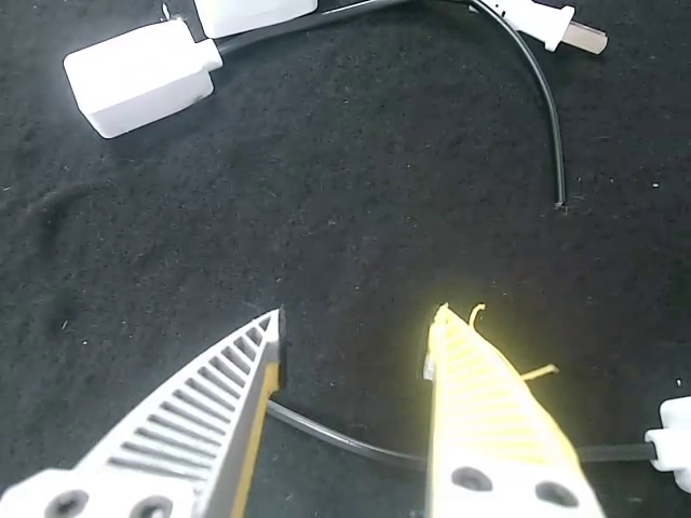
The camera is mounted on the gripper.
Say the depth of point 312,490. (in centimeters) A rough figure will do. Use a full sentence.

The camera depth at point 312,490 is 16 cm.

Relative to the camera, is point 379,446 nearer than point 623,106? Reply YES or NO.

YES

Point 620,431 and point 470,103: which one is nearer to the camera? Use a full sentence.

Between point 620,431 and point 470,103, the one more in the foreground is point 620,431.

